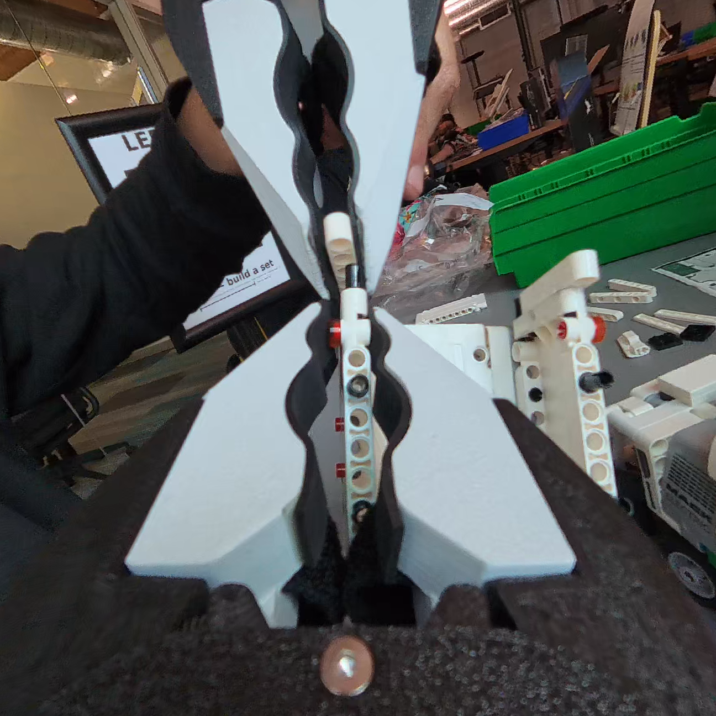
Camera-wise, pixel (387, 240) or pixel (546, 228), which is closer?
pixel (387, 240)
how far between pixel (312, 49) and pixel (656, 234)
46.5 cm
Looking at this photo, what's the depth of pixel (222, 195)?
28.5 cm
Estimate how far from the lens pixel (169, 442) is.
8.4 cm
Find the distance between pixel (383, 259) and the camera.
13.7 cm
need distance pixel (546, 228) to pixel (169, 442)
50.7 cm
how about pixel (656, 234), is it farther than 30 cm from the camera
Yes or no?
yes
